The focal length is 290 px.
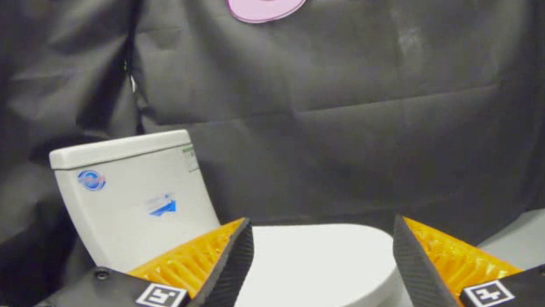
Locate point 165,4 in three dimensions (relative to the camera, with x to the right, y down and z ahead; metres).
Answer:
(-0.416, -0.578, 0.857)

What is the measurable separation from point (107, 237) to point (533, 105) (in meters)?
1.166

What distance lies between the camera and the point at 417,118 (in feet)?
2.307

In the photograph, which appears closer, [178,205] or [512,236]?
[178,205]

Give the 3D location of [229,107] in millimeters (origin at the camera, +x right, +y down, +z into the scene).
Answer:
(-131, -153, 855)

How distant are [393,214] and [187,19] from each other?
0.970m

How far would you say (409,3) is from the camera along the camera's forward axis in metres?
0.644

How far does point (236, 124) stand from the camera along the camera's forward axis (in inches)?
33.73

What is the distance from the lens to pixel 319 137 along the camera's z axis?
0.788m

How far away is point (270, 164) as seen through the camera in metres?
0.847

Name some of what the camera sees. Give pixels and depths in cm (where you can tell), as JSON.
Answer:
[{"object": "tank", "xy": [134, 199], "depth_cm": 52.4}, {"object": "grey floor", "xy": [534, 237], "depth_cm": 62.9}, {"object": "white toilet", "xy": [252, 278]}]

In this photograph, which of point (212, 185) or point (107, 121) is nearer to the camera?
point (107, 121)

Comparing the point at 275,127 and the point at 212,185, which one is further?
the point at 212,185

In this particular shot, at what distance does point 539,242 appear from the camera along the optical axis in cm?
59.3

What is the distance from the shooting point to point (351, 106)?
2.447ft

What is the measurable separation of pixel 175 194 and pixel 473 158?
2.619 ft

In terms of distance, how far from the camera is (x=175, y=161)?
643 mm

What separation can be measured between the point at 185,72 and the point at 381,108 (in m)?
0.624
